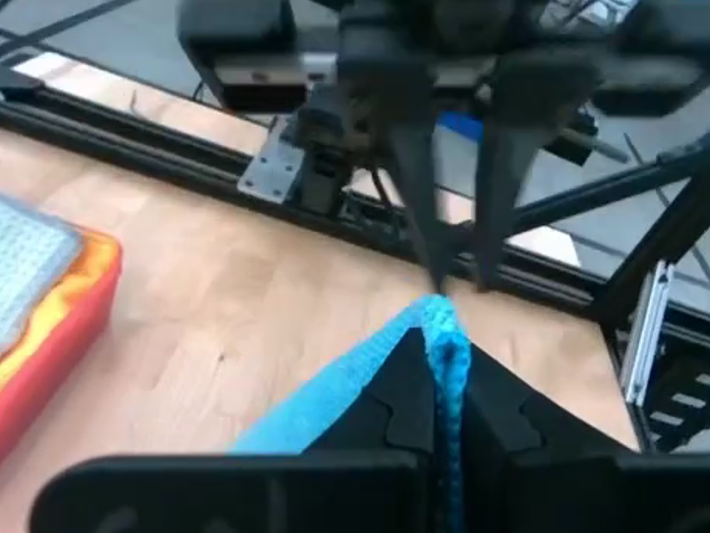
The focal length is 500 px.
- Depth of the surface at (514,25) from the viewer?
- 16.4 centimeters
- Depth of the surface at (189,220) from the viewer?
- 50.3 centimeters
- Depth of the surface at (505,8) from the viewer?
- 16.0 centimeters
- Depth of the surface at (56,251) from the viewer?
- 33.0 centimeters
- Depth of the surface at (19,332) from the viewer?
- 30.5 centimeters
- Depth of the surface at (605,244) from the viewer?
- 230.2 centimeters
